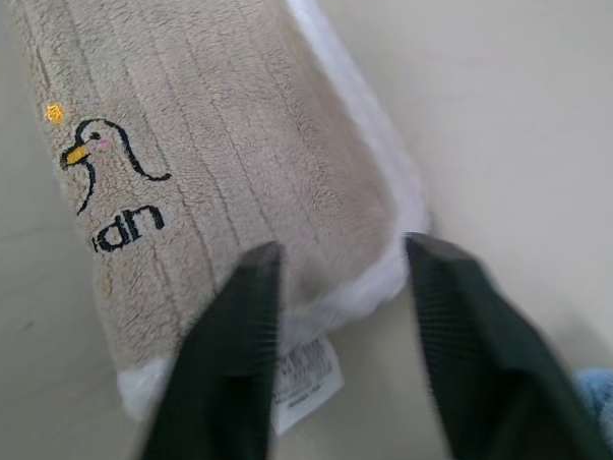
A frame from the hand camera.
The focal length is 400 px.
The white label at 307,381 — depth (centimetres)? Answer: The depth is 11.6 centimetres.
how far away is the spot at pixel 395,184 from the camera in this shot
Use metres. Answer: About 0.140 metres.
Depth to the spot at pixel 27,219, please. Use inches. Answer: 4.8 inches.
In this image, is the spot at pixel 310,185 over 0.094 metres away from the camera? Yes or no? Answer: Yes.
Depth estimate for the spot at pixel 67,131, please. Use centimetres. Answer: Approximately 13.2 centimetres.
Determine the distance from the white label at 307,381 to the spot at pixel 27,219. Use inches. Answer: Around 3.9 inches, point to point.
